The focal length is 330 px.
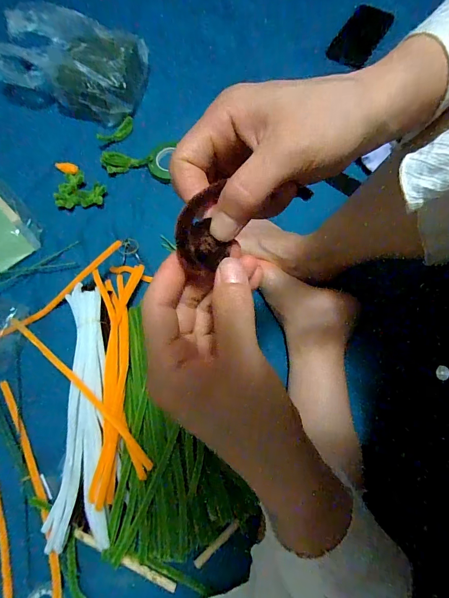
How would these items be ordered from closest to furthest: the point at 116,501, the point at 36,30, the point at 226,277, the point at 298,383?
the point at 226,277, the point at 116,501, the point at 298,383, the point at 36,30

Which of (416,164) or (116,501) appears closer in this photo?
(416,164)

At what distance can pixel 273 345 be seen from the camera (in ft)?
1.530

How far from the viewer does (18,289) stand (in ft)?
1.580

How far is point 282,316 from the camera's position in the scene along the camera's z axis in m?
0.478

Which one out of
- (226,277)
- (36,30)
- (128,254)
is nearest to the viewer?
(226,277)

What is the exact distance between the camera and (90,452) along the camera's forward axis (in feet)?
1.257

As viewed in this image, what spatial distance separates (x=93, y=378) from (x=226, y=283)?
31.1 cm

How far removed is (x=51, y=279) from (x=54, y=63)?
0.355m

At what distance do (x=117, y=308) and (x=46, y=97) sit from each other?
1.318 ft

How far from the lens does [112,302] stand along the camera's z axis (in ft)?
1.483

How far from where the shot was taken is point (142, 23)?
1.832ft

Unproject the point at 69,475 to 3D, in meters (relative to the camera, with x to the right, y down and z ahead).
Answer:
(-0.175, 0.199, 0.374)

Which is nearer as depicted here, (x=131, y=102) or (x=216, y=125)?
(x=216, y=125)

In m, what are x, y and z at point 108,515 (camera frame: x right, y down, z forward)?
(-0.126, 0.235, 0.360)

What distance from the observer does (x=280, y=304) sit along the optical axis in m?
0.480

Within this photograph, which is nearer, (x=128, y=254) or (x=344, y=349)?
(x=344, y=349)

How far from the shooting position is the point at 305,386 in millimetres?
440

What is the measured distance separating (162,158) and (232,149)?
41.5 cm

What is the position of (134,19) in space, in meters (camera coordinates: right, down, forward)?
(-0.150, -0.466, 0.553)

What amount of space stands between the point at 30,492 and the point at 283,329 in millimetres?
378

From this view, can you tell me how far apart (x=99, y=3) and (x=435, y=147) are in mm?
609

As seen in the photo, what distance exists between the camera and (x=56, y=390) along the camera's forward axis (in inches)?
17.54
